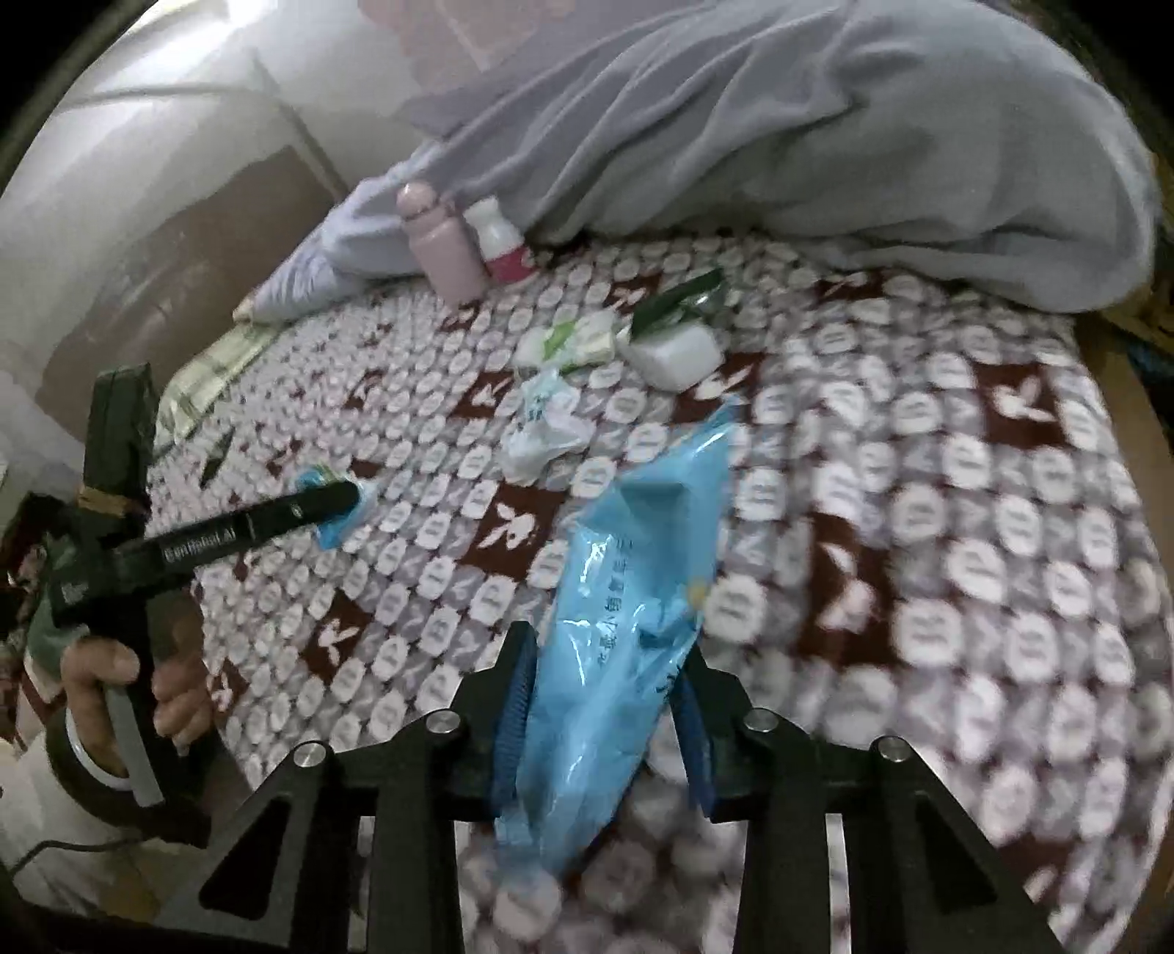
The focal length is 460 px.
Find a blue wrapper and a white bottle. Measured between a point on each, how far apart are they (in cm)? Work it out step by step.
Blue wrapper: pixel (642, 558), depth ≈ 11.3 cm
White bottle: pixel (507, 256), depth ≈ 40.8 cm
Difference across the image ≈ 30.0 cm
Depth difference = 40.8 - 11.3 = 29.5 cm
Straight-line distance = √(difference across the image² + depth difference²) = √(30.0² + 29.5²) = 42.1 cm
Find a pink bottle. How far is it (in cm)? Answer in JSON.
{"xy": [438, 236], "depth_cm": 41.4}
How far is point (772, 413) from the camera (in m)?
0.21
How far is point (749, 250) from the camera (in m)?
0.30
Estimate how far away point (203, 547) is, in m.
0.12
